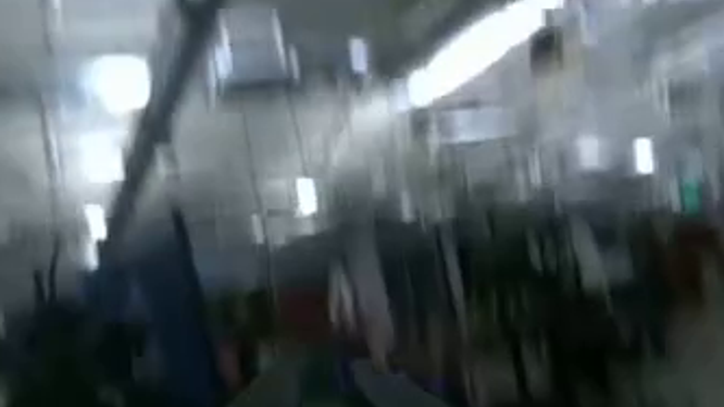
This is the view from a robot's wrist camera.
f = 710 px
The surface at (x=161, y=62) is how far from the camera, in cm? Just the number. 290.0
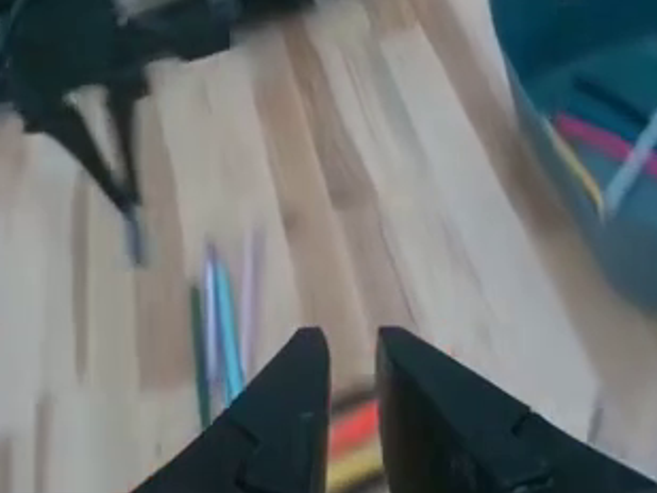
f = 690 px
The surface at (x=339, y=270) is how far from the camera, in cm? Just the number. 53.6
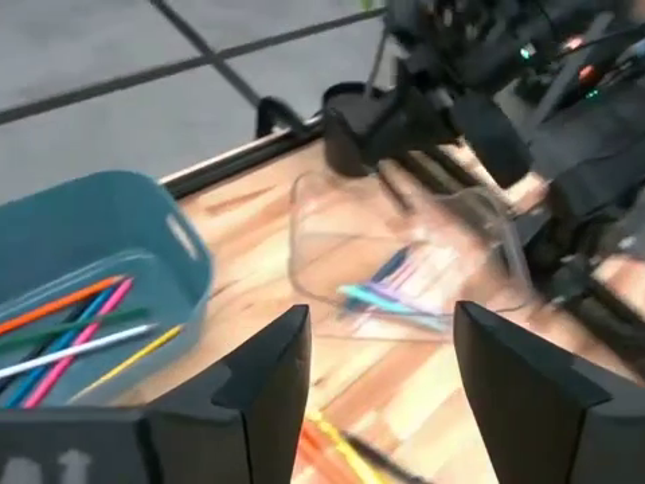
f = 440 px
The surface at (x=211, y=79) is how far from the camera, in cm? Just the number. 196.1
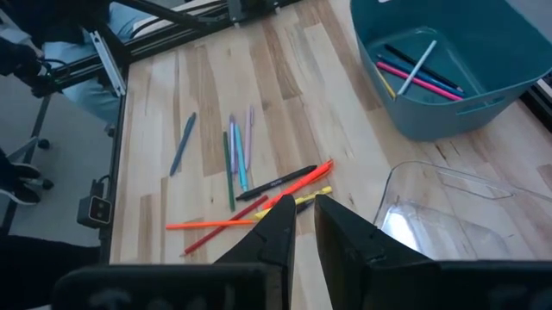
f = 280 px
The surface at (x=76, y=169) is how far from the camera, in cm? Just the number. 175.6
